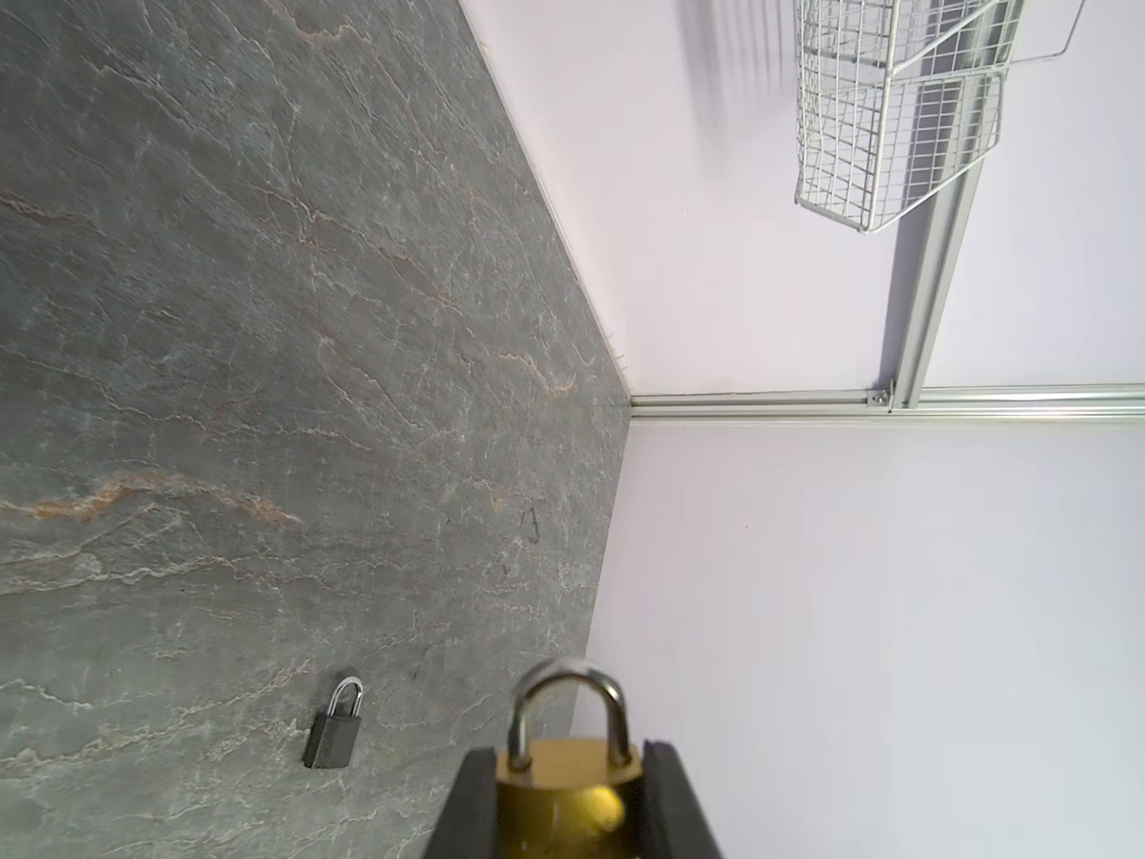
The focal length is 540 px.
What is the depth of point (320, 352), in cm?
32.8
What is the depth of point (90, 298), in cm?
22.5
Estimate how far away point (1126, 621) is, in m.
0.60
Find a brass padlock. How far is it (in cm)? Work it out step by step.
Position in the image: (571, 783)
Opposite edges: (497, 785), (641, 785)
Span in the image = 641 - 497 = 144 px
Actual span ≈ 2.2 cm
Depth = focal length * actual span / span in the image = 540 * 2.2 / 144 = 8.2 cm
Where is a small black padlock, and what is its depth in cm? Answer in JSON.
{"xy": [331, 743], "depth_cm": 33.4}
